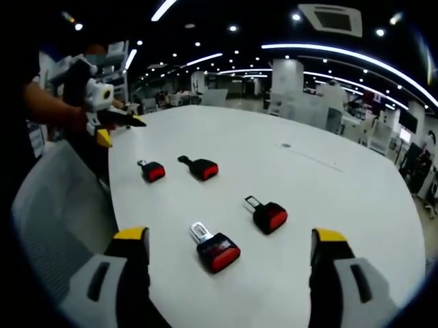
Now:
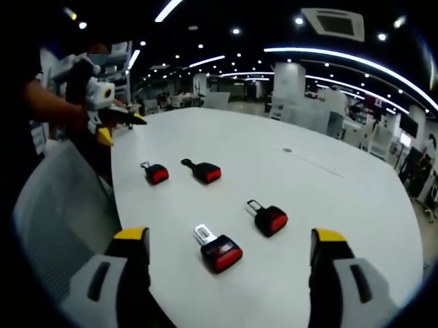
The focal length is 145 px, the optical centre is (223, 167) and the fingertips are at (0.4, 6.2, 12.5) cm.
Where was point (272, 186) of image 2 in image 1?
[270, 182]
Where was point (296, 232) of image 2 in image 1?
[296, 229]
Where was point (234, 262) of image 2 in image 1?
[231, 261]
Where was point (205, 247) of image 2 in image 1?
[201, 245]
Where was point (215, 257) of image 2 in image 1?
[211, 256]
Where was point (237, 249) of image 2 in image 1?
[234, 247]
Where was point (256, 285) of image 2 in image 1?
[255, 285]
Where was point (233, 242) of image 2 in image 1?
[230, 240]
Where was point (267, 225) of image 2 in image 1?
[266, 223]
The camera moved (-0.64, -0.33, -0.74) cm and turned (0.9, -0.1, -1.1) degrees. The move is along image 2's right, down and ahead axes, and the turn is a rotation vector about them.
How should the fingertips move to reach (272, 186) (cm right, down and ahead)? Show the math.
In image 1: (270, 182)
Lens distortion: small
Corrected for the turn = (270, 182) rotated by (-0.9, 0.1, 1.1) degrees = (270, 185)
Shift in x = 270 - 272 = -2 px, too small to triangulate
Depth ≈ 35.6 cm
Right of the camera ≈ 12.4 cm
Down from the camera ≈ 4.9 cm
From the fingertips = (right, down, depth) - fingertips = (12.4, 4.9, 35.6) - (0.4, 6.2, 12.5) = (12.0, -1.3, 23.1) cm
Between the fingers? no
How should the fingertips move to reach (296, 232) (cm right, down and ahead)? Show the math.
In image 1: (296, 229)
Lens distortion: too large to triangulate
Depth ≈ 23.1 cm
Right of the camera ≈ 13.9 cm
Down from the camera ≈ 12.4 cm
From the fingertips = (right, down, depth) - fingertips = (13.9, 12.4, 23.1) - (0.4, 6.2, 12.5) = (13.5, 6.2, 10.6) cm
Between the fingers? no
